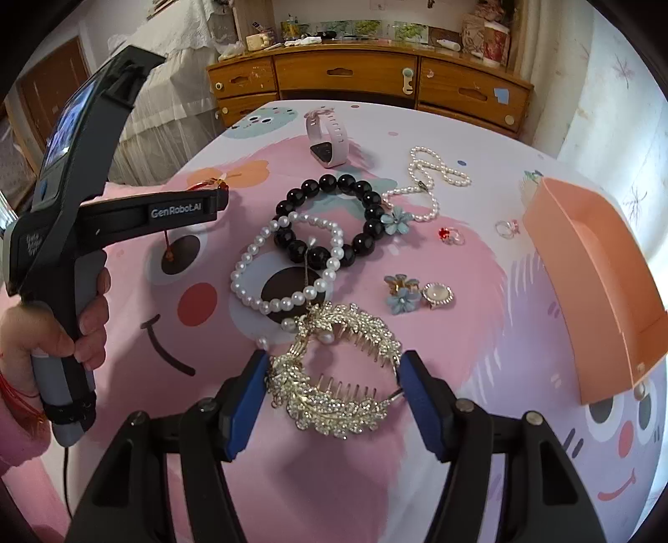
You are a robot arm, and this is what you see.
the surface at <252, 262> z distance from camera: 173 millimeters
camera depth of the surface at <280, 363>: 116 millimeters
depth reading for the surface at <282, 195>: 207 millimeters
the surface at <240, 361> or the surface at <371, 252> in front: the surface at <240, 361>
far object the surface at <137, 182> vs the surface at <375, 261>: the surface at <137, 182>
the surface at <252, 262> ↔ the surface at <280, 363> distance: 85 millimeters
